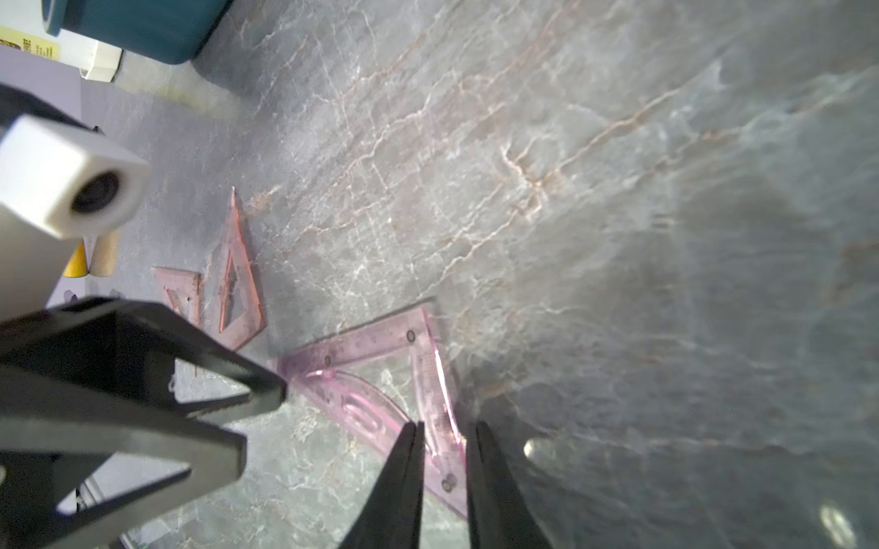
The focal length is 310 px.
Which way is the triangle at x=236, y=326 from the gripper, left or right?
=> left
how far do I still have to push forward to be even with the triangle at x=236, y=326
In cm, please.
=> About 9.3 centimetres, forward only.
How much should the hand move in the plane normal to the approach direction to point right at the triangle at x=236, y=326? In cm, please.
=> The gripper should go 12.9 centimetres left and 2.9 centimetres down.
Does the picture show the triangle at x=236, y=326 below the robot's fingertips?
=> No.
